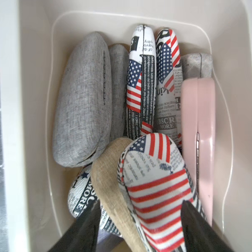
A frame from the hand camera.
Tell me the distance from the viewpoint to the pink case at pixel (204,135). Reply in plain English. The camera is separated from the pink case at pixel (204,135) by 0.129 metres.
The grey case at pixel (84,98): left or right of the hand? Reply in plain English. To center on the grey case at pixel (84,98), the arm must translate left.
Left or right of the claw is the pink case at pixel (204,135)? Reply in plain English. In the photo, the pink case at pixel (204,135) is found to the right of the gripper.
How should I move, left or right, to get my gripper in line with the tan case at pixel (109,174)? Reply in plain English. The tan case at pixel (109,174) lies to the gripper's left.
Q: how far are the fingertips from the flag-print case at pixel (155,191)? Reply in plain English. Measured at the fingertips, my distance to the flag-print case at pixel (155,191) is 0.014 metres.
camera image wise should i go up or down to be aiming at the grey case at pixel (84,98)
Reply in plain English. As shown by the wrist cam, the gripper reaches the grey case at pixel (84,98) in aim by moving up.
